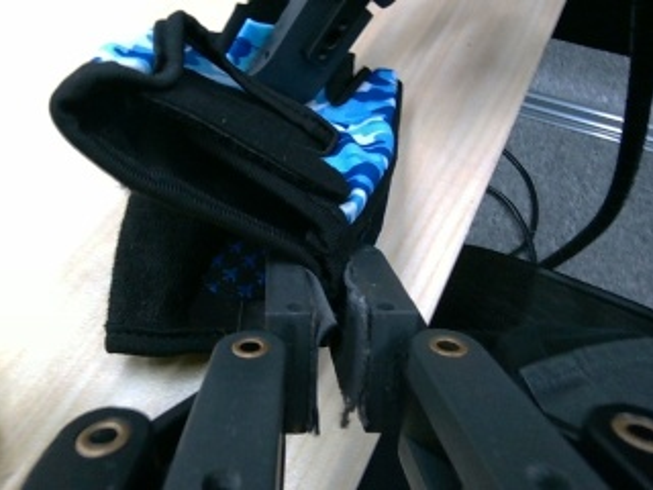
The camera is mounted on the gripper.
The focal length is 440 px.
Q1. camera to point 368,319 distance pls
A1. 7.7 centimeters or so.

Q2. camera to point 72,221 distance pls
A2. 14.5 centimeters or so.

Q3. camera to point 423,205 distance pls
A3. 15.3 centimeters or so.

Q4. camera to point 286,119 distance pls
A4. 10.1 centimeters or so.

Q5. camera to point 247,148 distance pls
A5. 8.7 centimeters or so.

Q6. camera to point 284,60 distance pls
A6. 11.8 centimeters or so.

